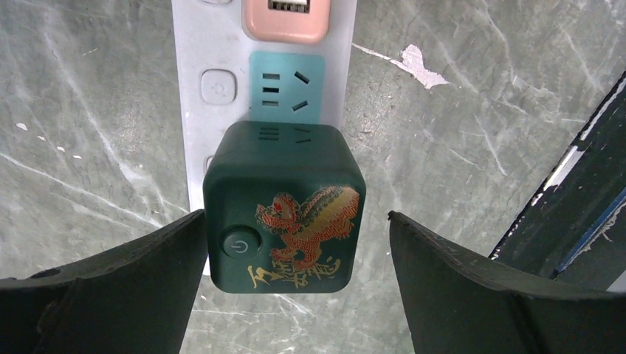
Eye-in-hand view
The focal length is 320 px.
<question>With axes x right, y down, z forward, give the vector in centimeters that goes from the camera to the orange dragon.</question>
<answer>-0.1, 1.6, 11.3</answer>
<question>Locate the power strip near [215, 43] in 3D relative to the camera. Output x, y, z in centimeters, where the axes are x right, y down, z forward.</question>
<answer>-4.2, -5.9, 13.8</answer>
